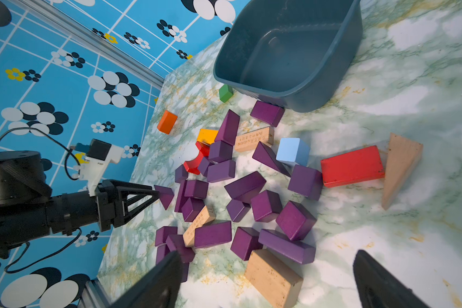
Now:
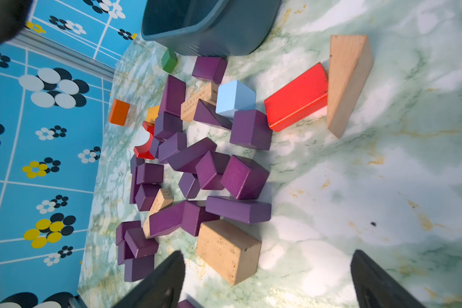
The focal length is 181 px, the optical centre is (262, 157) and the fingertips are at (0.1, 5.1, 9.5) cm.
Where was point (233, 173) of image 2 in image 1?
[289, 216]
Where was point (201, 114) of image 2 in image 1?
[260, 155]
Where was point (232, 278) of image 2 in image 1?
[281, 307]
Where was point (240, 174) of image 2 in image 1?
[296, 219]
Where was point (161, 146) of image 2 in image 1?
[211, 167]
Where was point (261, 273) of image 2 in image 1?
[300, 307]
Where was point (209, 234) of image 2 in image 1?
[260, 263]
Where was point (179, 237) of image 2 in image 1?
[218, 253]
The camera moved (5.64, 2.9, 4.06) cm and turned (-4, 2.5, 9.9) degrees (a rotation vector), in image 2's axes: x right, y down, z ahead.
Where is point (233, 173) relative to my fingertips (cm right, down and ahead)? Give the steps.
Same point in image 1: (289, 216)
Lens distortion: small
Corrected for the turn = (289, 216) rotated by (4, -2.5, -9.9) degrees = (289, 197)
Disparity in x = 289 - 233 = 56 px
Pixels from centre = 289 - 262 = 27 px
Depth = (focal length · move right - pixels from centre · move ahead) / disparity = (181 · 5.64 - 27 · 4.06) / 56 = (1020.84 - 109.62) / 56 = 911.22 / 56 = 16.3 cm
Right of the camera = (x - centre x) · depth / focal length = (233 - 262) · 16.3 / 181 = -2.6 cm
Down from the camera = (y - centre y) · depth / focal length = (173 - 157) · 16.3 / 181 = 1.4 cm
From the fingertips = (right, down, depth) - fingertips = (-2.6, 1.4, 16.3) - (0.1, 5.1, 9.5) = (-2.7, -3.7, 6.8) cm
Would closing now pinch that exact spot? no
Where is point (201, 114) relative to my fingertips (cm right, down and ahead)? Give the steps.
Same point in image 1: (260, 155)
Lens distortion: small
Corrected for the turn = (260, 155) rotated by (4, -2.5, -9.9) degrees = (251, 143)
Disparity in x = 251 - 201 = 50 px
Pixels from centre = 251 - 262 = -11 px
Depth = (focal length · move right - pixels from centre · move ahead) / disparity = (181 · 5.64 - (-11) · 4.06) / 50 = (1020.84 - (-44.66)) / 50 = 1065.5 / 50 = 21.3 cm
Right of the camera ≈ -7.2 cm
Down from the camera ≈ -4.8 cm
From the fingertips = (right, down, depth) - fingertips = (-7.2, -4.8, 21.3) - (0.1, 5.1, 9.5) = (-7.3, -9.9, 11.8) cm
Would closing now pinch that exact spot? no
